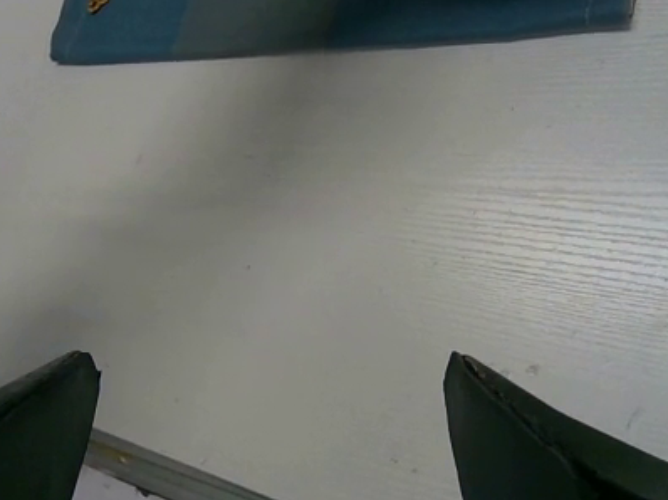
How far is the surface at (x=594, y=22) located from the surface at (x=178, y=223)? The distance is about 11.4 inches.
Which is further off, the surface at (x=101, y=467) or the surface at (x=594, y=22)? The surface at (x=101, y=467), I'd say.
How far is the surface at (x=625, y=333) from me, looking through this camera? It's about 12.5 inches away.
How much distance separates the camera from the surface at (x=173, y=153)? Estimated at 19.2 inches.
Camera-to-surface at (x=178, y=223) range? Depth: 18.4 inches.
What's the distance to the surface at (x=395, y=445) from the camera position? Approximately 13.9 inches.
Compute the depth of the surface at (x=551, y=215) in camera coordinates. I'd estimate 13.7 inches.
